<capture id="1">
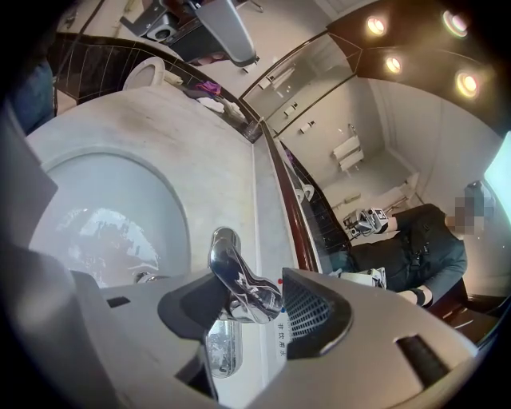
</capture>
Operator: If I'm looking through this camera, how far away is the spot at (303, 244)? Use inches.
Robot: 8.0in
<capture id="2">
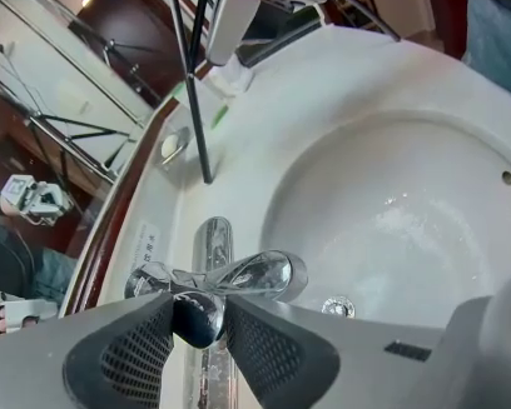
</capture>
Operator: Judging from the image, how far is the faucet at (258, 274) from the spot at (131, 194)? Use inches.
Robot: 9.3in
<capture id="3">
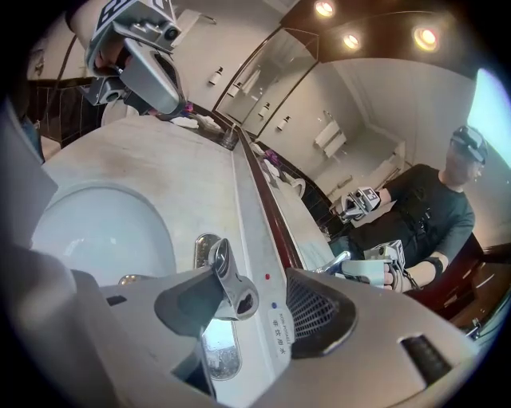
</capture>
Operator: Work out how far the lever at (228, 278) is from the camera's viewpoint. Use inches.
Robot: 4.1in
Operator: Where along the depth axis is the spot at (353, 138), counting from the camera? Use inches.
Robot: 49.7in
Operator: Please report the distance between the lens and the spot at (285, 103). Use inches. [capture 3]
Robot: 38.2in
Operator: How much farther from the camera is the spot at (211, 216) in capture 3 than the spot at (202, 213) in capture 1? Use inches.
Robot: 2.5in
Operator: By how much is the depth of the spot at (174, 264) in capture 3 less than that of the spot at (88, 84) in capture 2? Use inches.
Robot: 11.9in
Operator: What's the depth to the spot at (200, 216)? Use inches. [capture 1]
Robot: 8.9in
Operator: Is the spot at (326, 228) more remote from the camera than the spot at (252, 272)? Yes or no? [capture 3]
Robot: yes
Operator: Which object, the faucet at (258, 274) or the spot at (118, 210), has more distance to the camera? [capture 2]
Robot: the spot at (118, 210)
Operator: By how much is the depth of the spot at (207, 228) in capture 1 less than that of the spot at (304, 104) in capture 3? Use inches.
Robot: 29.7in
